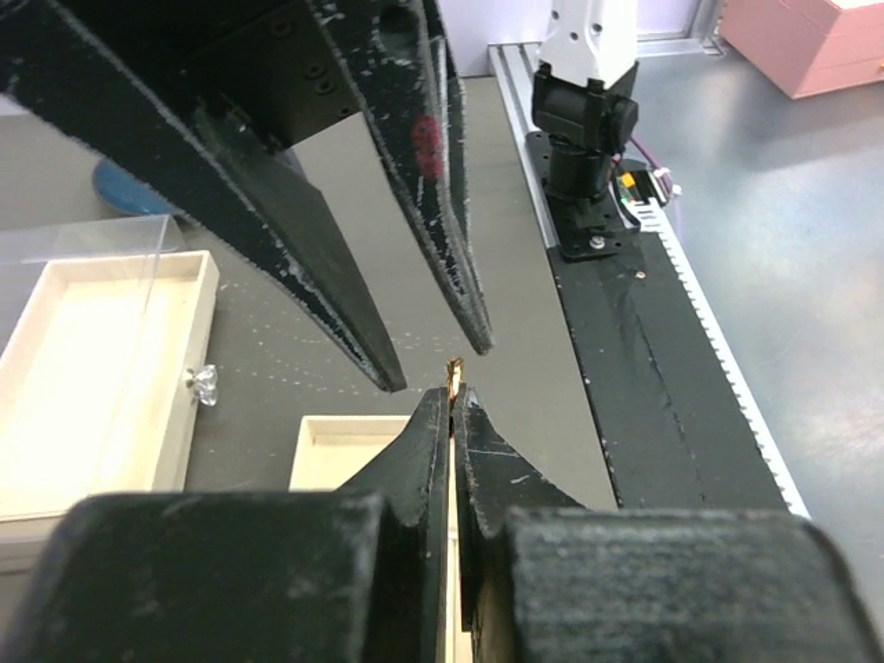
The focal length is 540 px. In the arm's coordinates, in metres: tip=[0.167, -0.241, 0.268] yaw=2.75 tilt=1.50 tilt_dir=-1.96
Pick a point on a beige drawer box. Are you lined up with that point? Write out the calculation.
Beige drawer box: pixel (112, 330)
Going straight down, the gripper lands at: (477, 589)
Offset right in the picture ≈ -0.287 m
Offset up in the picture ≈ 0.178 m
Picture right, in the arm's axes = (cos(yaw), sin(yaw)) = (cos(2.75), sin(2.75)) = (-0.924, 0.382)
Picture up, in the arm's axes = (-sin(yaw), cos(yaw)) = (-0.382, -0.924)
Move = offset right × picture right + offset up × picture up = -0.287 × (-0.924, 0.382) + 0.178 × (-0.382, -0.924) = (0.197, -0.274) m
Goal = tip + move = (0.167, -0.241) + (0.197, -0.274) = (0.364, -0.515) m
Distance to move = √(0.197² + (-0.274)²) = 0.337 m
Lined up (within 0.02 m)? 0.337 ≥ 0.02, so no
